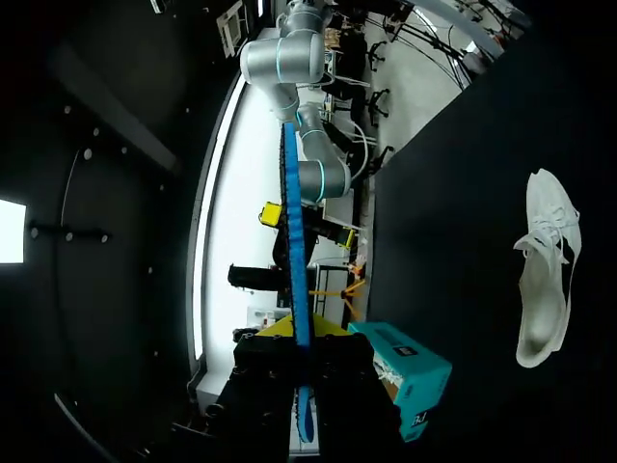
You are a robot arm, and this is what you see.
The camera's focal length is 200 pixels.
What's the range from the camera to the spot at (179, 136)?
273.4 centimetres or so.
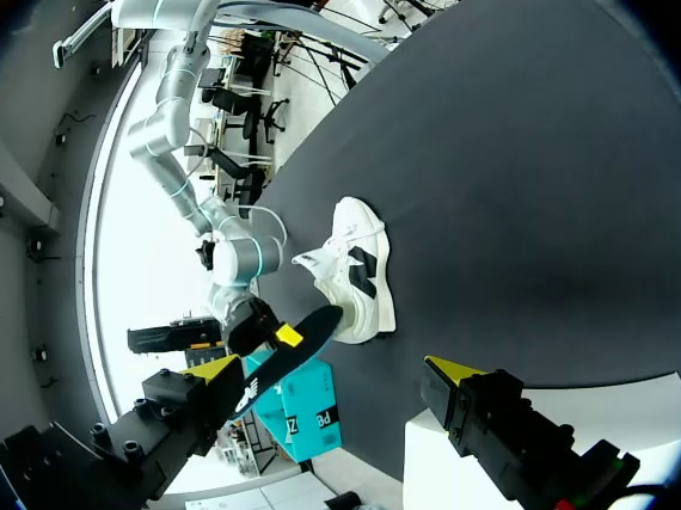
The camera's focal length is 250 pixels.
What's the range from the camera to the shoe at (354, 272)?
44.4 centimetres or so.
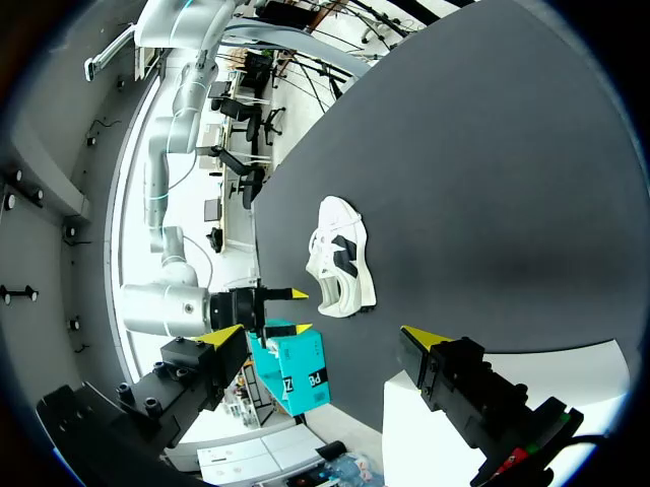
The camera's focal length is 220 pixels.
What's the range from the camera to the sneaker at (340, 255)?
44.7 centimetres or so.
